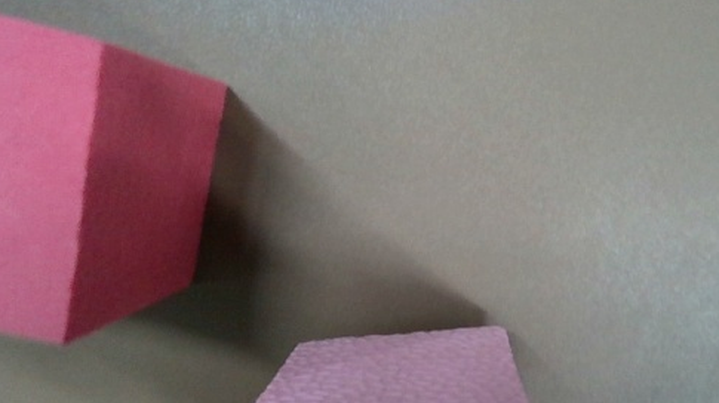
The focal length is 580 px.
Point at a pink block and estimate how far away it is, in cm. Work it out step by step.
Location: (89, 137)
Edges: (42, 340), (96, 41)
Size in pixels = sqrt((96 - 42)^2 + (340 - 41)^2) = 304 px
Real size: about 5.8 cm
Distance from the camera = focal length * real size / size in pixels = 580 * 5.8 / 304 = 11.1 cm
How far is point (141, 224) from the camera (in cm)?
13.2
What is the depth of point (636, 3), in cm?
15.6
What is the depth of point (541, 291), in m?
0.172
